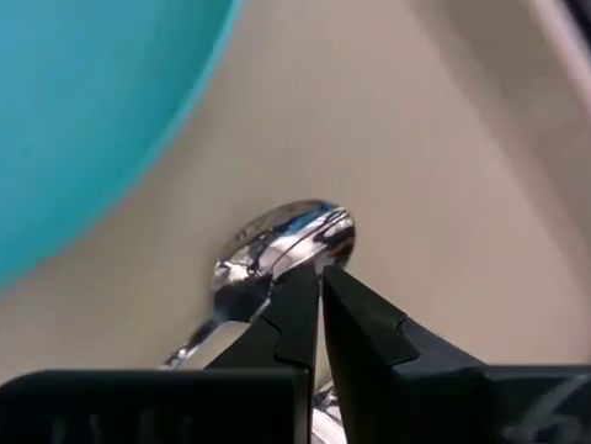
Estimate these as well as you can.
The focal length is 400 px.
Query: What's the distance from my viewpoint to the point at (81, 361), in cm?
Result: around 13 cm
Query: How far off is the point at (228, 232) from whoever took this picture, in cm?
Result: around 14 cm
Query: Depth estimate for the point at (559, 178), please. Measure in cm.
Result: around 15 cm
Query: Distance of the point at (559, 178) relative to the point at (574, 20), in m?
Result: around 0.05 m
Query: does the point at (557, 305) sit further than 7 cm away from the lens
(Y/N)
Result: Y
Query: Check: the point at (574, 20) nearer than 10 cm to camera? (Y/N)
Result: N
